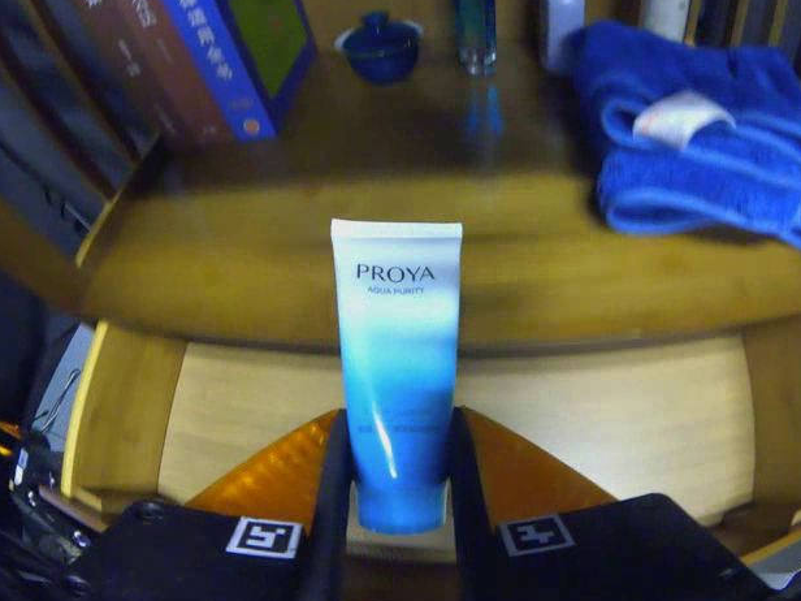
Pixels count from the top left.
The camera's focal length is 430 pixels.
To focus on the round blue jar instead of the smooth blue-and-white tube, should a photographer set the lens nearer or farther?
Answer:
farther
In 'the smooth blue-and-white tube is ___ the camera than the round blue jar', which phrase, closer to or farther from, would make the sentence wrong?
Answer:
farther from
If a robot used the small white bottle at 559,8's position as its estimate of where the round blue jar is, which way would that estimate be off in the image, right or left?
Answer:
right
Would the centre of the photo get closer to the small white bottle at 559,8 if the small white bottle at 559,8 were nudged slightly rightward?
Answer:
no
